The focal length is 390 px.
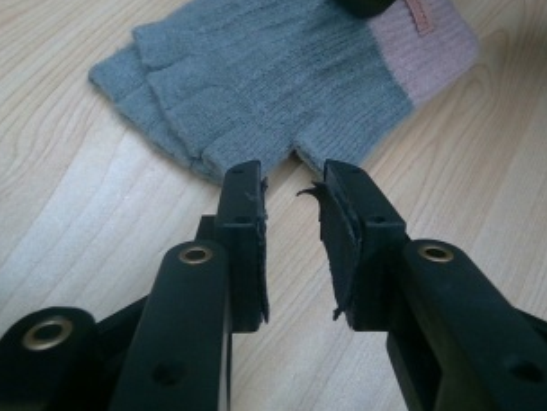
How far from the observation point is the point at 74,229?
15.7cm

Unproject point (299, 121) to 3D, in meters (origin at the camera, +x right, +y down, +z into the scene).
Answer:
(0.012, -0.039, 0.183)

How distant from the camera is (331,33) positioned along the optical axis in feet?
0.665

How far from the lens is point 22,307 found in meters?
0.142

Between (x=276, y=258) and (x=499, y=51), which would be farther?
(x=499, y=51)

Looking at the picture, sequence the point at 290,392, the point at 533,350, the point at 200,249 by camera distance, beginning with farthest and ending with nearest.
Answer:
the point at 290,392, the point at 200,249, the point at 533,350

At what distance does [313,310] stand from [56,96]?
6.00 inches

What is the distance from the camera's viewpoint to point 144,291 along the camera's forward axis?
152mm

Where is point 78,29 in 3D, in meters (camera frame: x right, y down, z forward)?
(-0.101, -0.091, 0.197)

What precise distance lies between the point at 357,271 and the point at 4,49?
202 mm

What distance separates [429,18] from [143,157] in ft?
0.591

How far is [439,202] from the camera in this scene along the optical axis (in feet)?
0.620

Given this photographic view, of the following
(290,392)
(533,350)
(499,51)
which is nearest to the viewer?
(533,350)

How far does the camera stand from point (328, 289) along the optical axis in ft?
0.537

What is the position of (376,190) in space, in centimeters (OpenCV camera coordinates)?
(2.4, -0.4, 9.2)

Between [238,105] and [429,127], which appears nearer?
[238,105]

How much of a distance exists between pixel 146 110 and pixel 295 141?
69 millimetres

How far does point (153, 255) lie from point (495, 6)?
263 mm

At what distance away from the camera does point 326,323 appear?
158 millimetres

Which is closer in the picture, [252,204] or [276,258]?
[252,204]

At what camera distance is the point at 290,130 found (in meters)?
0.181

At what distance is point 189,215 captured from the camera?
167 millimetres
